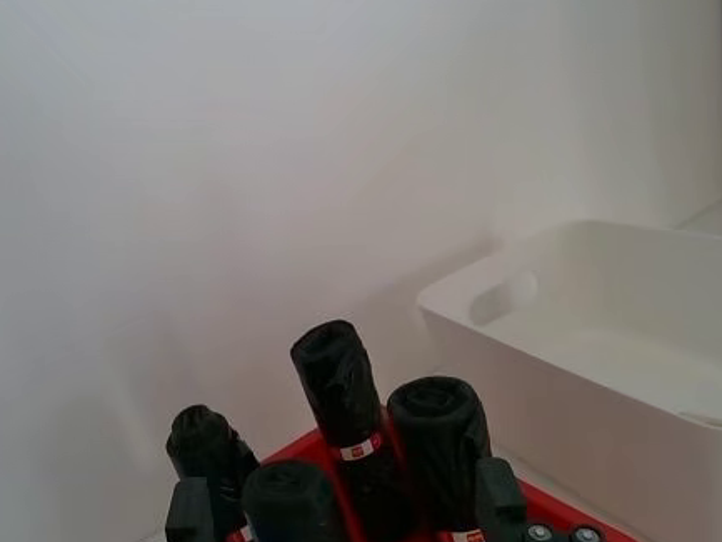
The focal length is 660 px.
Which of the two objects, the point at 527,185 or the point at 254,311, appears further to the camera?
the point at 527,185

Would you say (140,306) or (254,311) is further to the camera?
(254,311)

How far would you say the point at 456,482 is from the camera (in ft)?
1.021

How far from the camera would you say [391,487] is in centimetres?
42.9

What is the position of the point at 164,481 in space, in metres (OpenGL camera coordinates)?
(-0.161, -0.172, -0.527)

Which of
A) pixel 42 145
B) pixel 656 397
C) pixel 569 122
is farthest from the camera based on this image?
pixel 569 122

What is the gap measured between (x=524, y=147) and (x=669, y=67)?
0.229 meters

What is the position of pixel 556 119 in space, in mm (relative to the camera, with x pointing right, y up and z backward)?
(197, 154, -681)

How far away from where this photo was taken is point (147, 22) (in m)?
0.459

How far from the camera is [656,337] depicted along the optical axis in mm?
581

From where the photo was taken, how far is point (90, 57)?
443 millimetres

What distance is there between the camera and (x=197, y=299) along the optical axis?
1.691 ft

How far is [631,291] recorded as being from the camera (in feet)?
1.924

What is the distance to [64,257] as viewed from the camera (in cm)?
45.6

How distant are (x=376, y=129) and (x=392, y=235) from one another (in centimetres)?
9.7

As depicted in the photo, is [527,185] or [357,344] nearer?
[357,344]

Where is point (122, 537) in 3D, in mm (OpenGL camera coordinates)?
(-192, -215, -514)

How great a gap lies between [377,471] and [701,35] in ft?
2.129

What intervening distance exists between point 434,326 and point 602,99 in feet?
1.150

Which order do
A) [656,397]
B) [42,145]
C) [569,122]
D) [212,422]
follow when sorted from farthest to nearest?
1. [569,122]
2. [656,397]
3. [42,145]
4. [212,422]

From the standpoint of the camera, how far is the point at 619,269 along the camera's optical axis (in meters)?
0.589

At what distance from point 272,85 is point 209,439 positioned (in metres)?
0.290

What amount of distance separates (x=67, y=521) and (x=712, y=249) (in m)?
0.531
